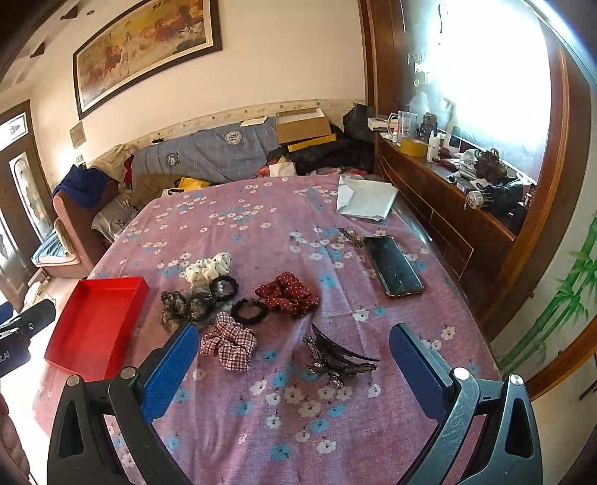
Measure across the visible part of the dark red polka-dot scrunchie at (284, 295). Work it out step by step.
True span ≈ 7.7 cm
Edges: (270, 282), (306, 313)
Span in the image = sqrt((306 - 270)^2 + (313 - 282)^2) = 48 px
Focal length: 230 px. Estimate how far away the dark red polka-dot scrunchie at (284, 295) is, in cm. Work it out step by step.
Distance = focal length * true span / span in the image = 230 * 7.7 / 48 = 36.9 cm
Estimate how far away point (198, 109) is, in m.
1.587
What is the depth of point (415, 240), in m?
0.453
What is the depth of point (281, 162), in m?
1.264
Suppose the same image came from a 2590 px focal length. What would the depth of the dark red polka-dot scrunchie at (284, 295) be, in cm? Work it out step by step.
Distance = focal length * true span / span in the image = 2590 * 7.7 / 48 = 415.5 cm
